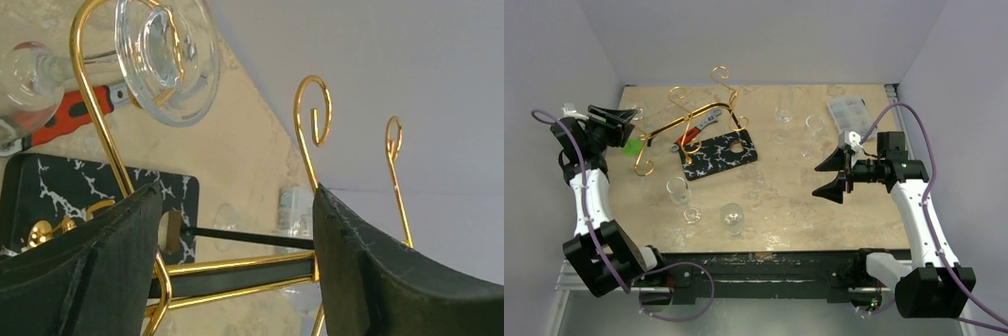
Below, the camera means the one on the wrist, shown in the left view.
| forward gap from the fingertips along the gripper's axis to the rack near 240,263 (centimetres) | 0.9 |
